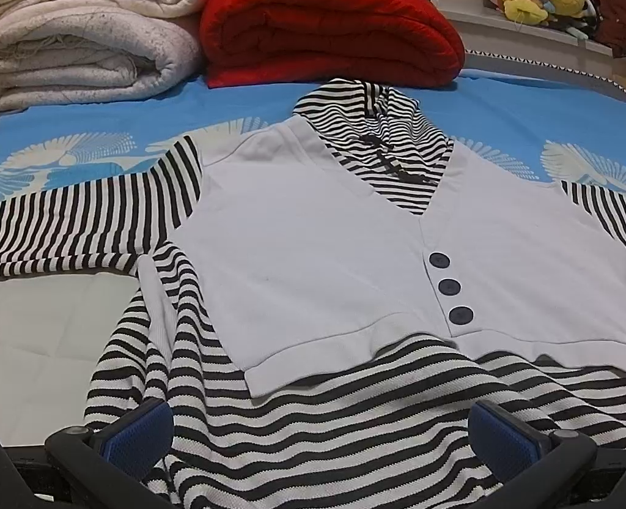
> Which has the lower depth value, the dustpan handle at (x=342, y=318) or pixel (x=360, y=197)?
Not in frame.
> Please tell me the depth of the red quilt at (x=329, y=29) as seen from the camera. Roughly is fine. Write numbers in words.
Eight hundred fifty-four millimetres.
